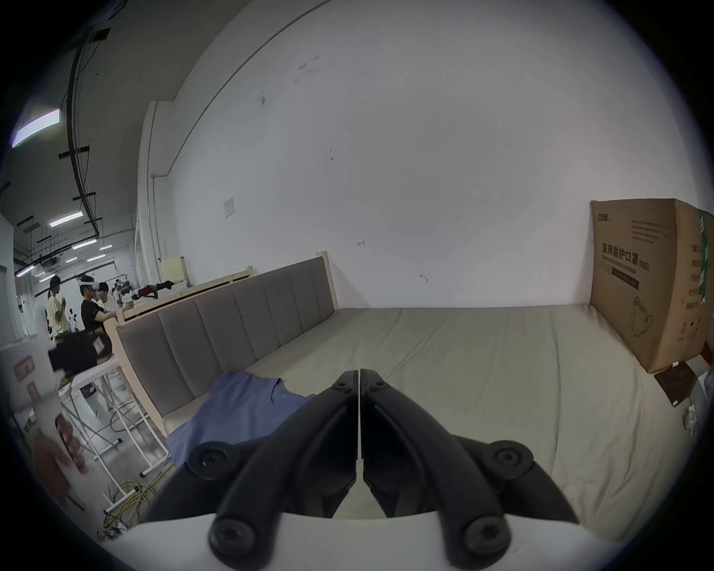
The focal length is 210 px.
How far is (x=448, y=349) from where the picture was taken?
66.9 cm

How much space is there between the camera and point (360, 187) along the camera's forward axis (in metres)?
1.091

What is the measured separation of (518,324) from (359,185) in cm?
104.6

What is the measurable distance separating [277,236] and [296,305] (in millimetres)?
721

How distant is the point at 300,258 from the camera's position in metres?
1.454

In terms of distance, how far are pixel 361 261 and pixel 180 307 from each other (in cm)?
94.7

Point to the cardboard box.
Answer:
(636, 286)

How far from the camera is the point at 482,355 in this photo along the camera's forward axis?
0.586 metres

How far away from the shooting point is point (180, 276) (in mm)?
2858

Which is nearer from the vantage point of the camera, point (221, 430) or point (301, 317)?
point (221, 430)

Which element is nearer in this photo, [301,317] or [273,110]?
[301,317]

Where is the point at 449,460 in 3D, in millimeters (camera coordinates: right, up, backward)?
(26, -50, -43)

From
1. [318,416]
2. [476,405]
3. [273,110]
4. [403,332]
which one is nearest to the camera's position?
[318,416]

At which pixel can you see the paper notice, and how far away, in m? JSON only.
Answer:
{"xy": [228, 208], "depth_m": 1.764}

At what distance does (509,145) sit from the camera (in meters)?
0.657

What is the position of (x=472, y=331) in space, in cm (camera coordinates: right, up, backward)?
(45.9, -18.0, -74.7)

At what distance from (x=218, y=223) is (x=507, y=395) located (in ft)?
8.686

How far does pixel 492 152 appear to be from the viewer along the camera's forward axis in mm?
711

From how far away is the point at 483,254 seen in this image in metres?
0.882
